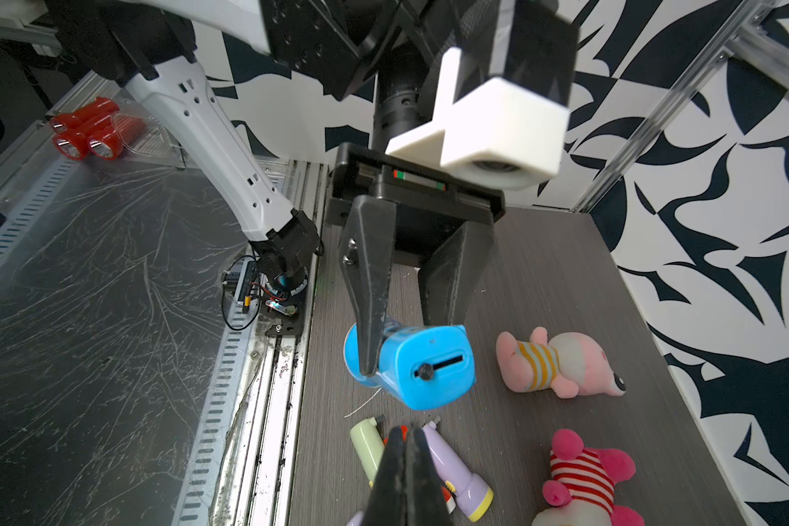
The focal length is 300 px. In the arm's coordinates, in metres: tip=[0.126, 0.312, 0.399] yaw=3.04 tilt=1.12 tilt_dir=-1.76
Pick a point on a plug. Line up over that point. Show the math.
Plug: pixel (423, 370)
Going straight down, the gripper lands at: (358, 497)
Error right in the picture ≈ 0.006 m
Error up in the picture ≈ 0.027 m
Picture right, in the arm's axes = (cos(yaw), sin(yaw)) = (cos(3.04), sin(3.04)) = (-0.995, 0.101)
Picture up, in the arm's axes = (-sin(yaw), cos(yaw)) = (-0.101, -0.995)
Move = error right · picture right + error up · picture up = 0.006 · (-0.995, 0.101) + 0.027 · (-0.101, -0.995) = (-0.009, -0.026) m
Target = tip + move = (0.126, 0.312) + (-0.009, -0.026) = (0.117, 0.286) m
Length of the move = √((-0.009)² + (-0.026)²) = 0.028 m
Lined up before moving (within 0.02 m)? 0.028 ≥ 0.02, so no
